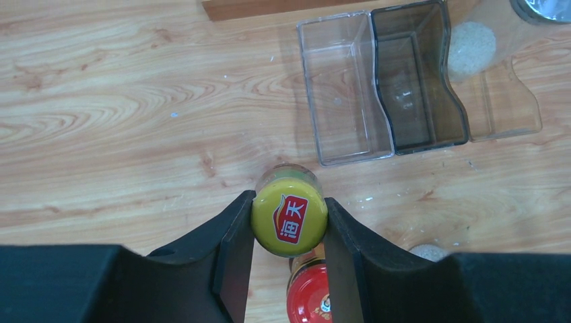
Measured from the camera, the surface at column 166, row 45 is 379 mm away.
The surface at column 58, row 231 is at a depth of 374 mm.
The z-distance from the camera to the surface at column 306, row 196 is 119 mm.
The Euclidean distance from the surface at column 510, row 72 to the surface at column 516, row 225 measures 197 mm.
Looking through the camera, the surface at column 189, row 248 is about 77 mm away.
In this image, the surface at column 510, row 72 is behind the surface at column 454, row 291 by roughly 339 mm.
The vector from the surface at column 166, row 45 to the surface at column 58, row 231 has a length of 282 mm.
